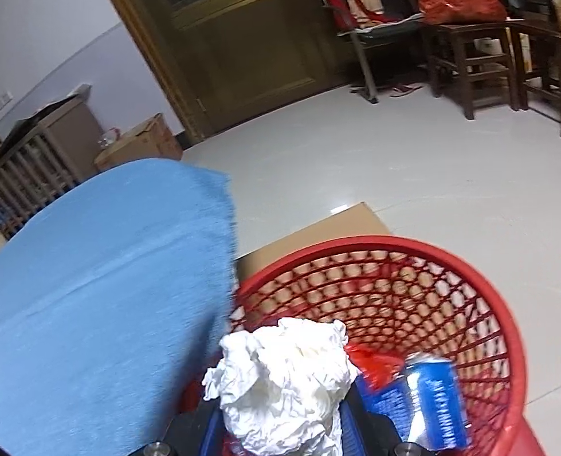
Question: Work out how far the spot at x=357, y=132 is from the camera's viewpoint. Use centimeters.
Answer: 178.4

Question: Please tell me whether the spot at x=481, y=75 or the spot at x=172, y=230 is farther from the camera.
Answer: spot at x=481, y=75

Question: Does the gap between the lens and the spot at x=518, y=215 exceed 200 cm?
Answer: nope

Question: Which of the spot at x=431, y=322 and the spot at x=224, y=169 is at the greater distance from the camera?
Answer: spot at x=224, y=169

